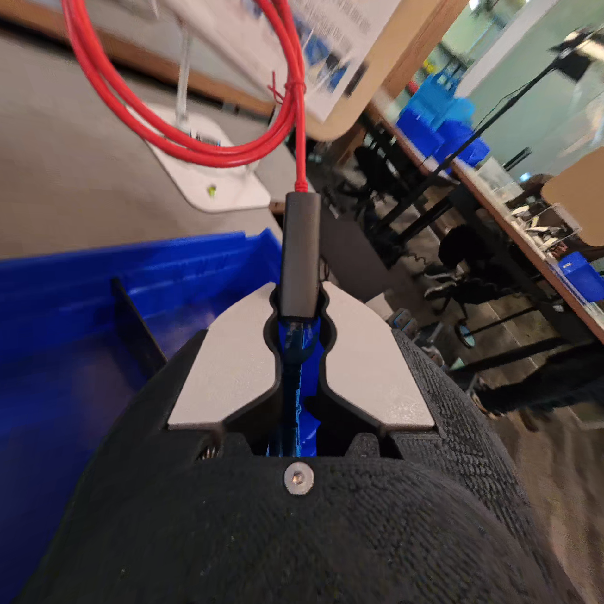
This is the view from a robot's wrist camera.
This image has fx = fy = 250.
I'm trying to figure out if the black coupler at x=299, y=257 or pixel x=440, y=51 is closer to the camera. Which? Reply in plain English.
Of the black coupler at x=299, y=257 and pixel x=440, y=51, the camera is closer to the black coupler at x=299, y=257.
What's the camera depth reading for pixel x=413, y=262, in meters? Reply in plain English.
Pixel x=413, y=262 has a depth from the camera of 2.60 meters.
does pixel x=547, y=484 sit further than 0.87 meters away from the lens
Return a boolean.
True
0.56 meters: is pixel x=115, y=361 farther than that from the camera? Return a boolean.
False
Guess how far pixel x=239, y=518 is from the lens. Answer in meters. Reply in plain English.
The range from the camera to pixel x=239, y=518 is 0.04 meters.
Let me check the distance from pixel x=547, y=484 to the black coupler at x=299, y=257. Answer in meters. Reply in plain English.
The real-world distance between pixel x=547, y=484 and the black coupler at x=299, y=257 is approximately 2.84 meters.
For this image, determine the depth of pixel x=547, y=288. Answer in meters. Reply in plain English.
The depth of pixel x=547, y=288 is 1.22 meters.
